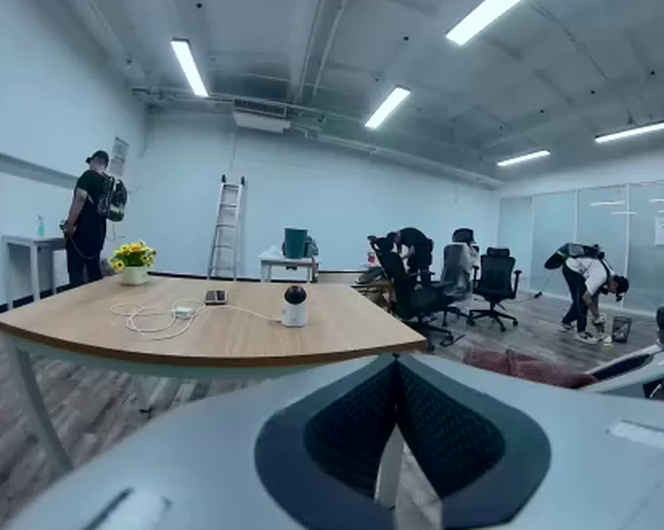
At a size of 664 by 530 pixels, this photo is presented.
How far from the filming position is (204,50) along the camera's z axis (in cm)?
261.0

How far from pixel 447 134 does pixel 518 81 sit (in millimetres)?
2295

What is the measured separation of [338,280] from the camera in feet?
6.803

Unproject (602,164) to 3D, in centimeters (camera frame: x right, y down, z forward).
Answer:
(538.9, -198.3, 273.6)

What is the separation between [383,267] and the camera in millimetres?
2241

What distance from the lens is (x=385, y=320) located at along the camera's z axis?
0.788 m

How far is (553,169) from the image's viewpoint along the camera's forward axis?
12.612 feet

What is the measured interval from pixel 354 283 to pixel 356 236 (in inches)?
114.33

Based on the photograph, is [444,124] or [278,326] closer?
[278,326]

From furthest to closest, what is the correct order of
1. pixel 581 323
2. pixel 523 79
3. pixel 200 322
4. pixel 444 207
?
pixel 444 207 → pixel 523 79 → pixel 581 323 → pixel 200 322

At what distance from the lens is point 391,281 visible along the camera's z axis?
2.086 meters

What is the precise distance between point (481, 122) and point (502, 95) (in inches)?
43.63

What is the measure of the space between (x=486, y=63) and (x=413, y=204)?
3179 millimetres

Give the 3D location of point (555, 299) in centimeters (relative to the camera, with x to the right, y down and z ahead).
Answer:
(448.0, 85.9, 365.1)

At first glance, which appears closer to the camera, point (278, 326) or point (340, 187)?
point (278, 326)

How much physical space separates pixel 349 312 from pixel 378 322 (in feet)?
0.432

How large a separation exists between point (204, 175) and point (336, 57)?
119.73 inches

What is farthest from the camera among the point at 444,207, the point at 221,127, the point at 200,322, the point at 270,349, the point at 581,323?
the point at 444,207

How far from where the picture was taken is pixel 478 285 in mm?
3021

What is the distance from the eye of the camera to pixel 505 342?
212.0 centimetres

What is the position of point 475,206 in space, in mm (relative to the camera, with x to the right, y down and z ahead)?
(3658, -1502, 5410)

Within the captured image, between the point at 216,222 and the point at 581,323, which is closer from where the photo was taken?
the point at 581,323

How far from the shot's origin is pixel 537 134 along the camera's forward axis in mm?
3611
